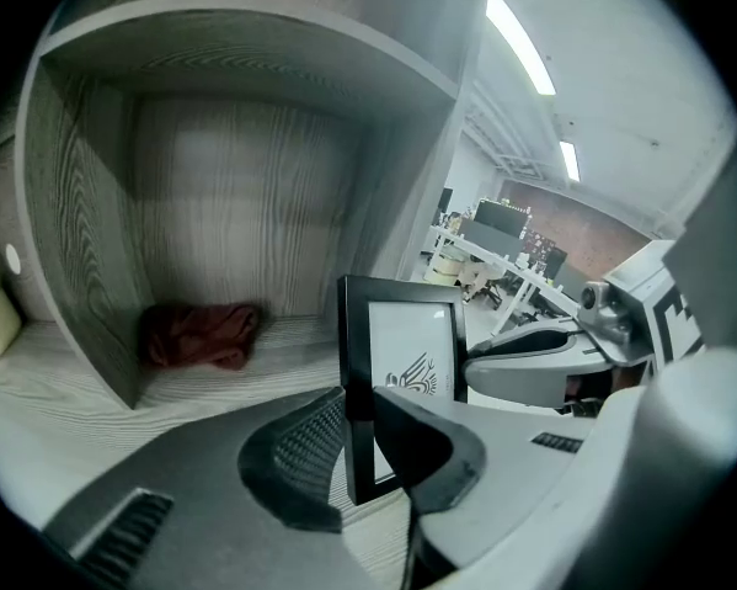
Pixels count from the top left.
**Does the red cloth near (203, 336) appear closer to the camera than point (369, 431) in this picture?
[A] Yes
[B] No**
[B] No

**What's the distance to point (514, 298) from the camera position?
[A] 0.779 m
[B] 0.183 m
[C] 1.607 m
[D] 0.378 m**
[C] 1.607 m

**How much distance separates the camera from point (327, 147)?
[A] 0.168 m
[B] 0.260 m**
[A] 0.168 m

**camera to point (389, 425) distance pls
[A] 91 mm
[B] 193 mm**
[A] 91 mm

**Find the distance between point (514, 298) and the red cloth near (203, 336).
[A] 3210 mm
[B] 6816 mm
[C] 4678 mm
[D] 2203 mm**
[D] 2203 mm

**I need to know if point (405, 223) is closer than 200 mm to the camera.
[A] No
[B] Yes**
[B] Yes

